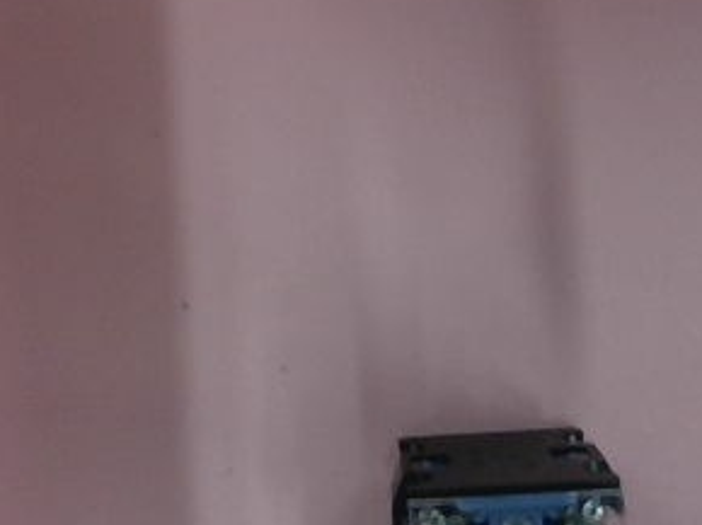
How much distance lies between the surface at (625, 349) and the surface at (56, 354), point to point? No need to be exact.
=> 10 centimetres
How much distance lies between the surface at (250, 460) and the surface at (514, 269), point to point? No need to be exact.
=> 6 centimetres
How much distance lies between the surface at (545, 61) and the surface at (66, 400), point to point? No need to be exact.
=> 10 centimetres
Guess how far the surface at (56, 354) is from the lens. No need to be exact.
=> 19 centimetres
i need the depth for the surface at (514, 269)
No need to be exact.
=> 19 centimetres
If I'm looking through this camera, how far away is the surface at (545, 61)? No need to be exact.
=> 19 centimetres
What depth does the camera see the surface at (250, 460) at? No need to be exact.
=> 20 centimetres
